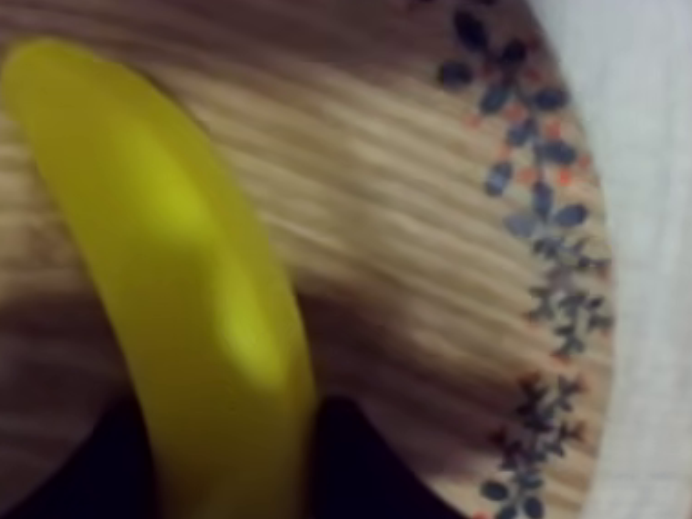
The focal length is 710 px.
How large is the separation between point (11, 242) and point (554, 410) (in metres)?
0.12

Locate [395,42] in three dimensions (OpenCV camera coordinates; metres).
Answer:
(0.010, -0.042, 0.135)

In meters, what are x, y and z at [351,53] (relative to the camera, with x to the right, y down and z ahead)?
(0.002, -0.040, 0.135)

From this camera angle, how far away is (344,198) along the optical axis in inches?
5.57

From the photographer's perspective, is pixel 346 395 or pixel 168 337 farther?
pixel 346 395

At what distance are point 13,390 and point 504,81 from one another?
4.83 inches

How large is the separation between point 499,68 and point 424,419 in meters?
0.08

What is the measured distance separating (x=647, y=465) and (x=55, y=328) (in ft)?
0.51

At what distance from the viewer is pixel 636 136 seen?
0.16 m

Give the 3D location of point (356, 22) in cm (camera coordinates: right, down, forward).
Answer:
(0.3, -4.6, 13.3)

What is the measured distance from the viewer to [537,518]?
0.16 metres

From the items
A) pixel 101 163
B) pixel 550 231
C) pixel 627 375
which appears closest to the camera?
pixel 101 163

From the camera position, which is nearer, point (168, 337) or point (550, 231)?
point (168, 337)

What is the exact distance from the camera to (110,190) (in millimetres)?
123

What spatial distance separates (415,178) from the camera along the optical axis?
0.14 meters

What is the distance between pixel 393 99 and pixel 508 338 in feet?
0.18

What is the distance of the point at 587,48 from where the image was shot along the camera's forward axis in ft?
0.51

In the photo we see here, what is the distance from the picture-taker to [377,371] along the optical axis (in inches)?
5.89

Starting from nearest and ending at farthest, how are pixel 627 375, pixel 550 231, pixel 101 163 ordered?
pixel 101 163
pixel 550 231
pixel 627 375

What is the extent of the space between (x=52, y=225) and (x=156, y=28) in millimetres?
45

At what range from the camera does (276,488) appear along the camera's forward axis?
0.13 m

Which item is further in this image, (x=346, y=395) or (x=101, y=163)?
(x=346, y=395)

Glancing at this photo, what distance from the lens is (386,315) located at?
0.15 meters
